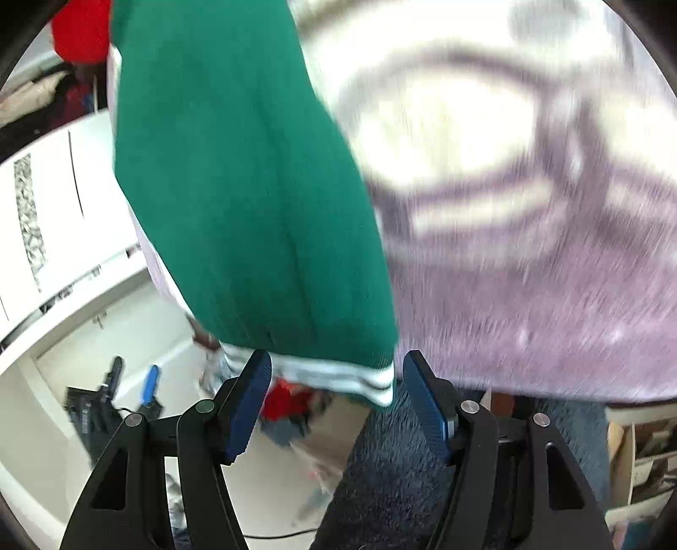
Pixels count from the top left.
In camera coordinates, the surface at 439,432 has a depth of 7 centimeters.
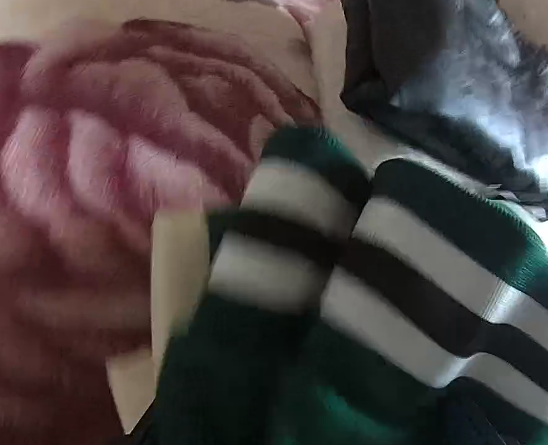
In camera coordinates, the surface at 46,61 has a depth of 19 centimeters.
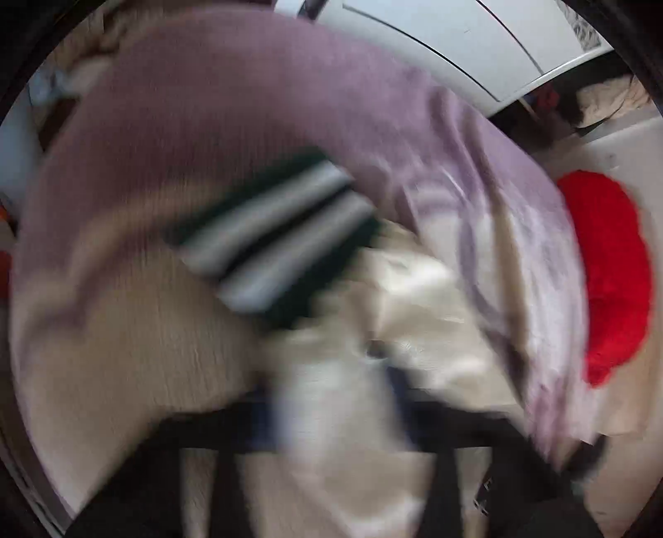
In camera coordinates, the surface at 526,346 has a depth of 22 centimeters.
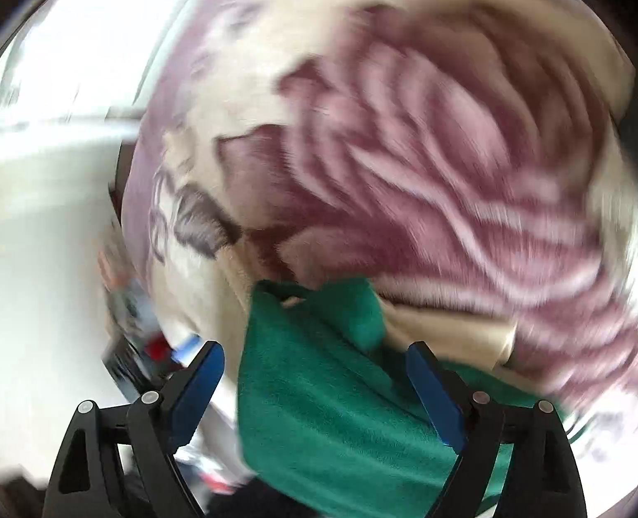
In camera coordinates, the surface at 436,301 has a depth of 21 centimeters.
